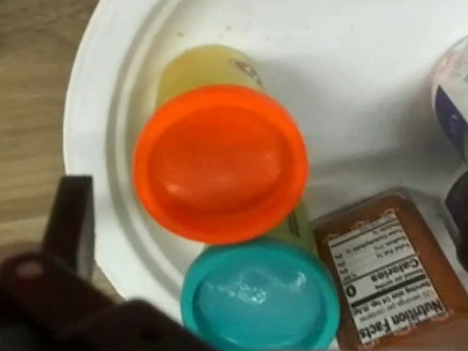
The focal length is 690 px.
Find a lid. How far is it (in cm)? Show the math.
Position in the image: (219, 149)
Opposite edges: (134, 164), (307, 164)
Size in pixels = 307 − 134 = 173 px
Physical size ≈ 4.9 cm
Distance from the camera = focal length × physical size / size in pixels = 690 × 4.9 / 173 = 19.5 cm
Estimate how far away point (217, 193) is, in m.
0.203
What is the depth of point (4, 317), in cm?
11.1
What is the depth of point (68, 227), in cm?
13.1
